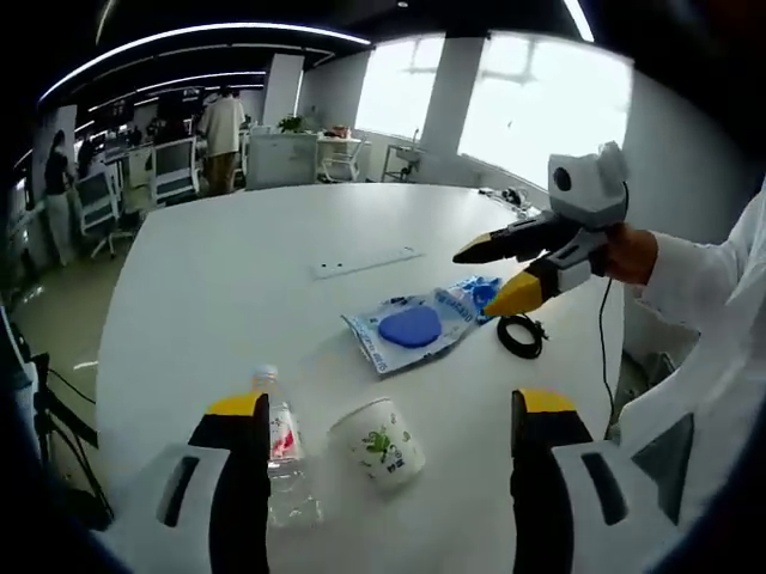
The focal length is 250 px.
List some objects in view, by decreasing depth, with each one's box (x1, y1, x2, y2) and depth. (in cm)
green potted plant: [278, 115, 305, 133]; 277.5 cm
office chair: [322, 140, 366, 183]; 276.1 cm
office chair: [233, 130, 250, 189]; 229.9 cm
white power strip: [311, 246, 424, 279]; 49.1 cm
blue white plastic packet: [341, 275, 501, 375]; 42.8 cm
black cable coil: [497, 315, 548, 360]; 39.0 cm
blue oval object: [378, 305, 442, 348]; 38.9 cm
white paper cup: [329, 398, 425, 489]; 19.5 cm

